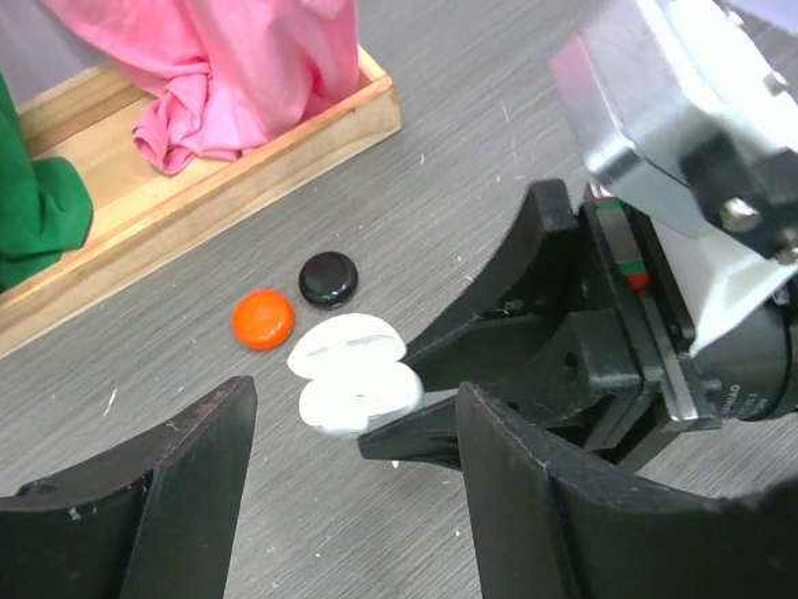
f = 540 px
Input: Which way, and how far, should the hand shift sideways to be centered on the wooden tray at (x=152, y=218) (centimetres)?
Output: 17.3 centimetres left or so.
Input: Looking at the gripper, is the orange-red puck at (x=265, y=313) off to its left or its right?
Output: Confirmed: left.
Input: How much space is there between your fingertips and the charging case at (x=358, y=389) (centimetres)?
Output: The charging case at (x=358, y=389) is 5.4 centimetres away.
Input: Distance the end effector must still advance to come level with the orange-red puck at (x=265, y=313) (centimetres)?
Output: 19.7 centimetres or so.
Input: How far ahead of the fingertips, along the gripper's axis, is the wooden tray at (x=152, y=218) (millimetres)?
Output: 272 millimetres.
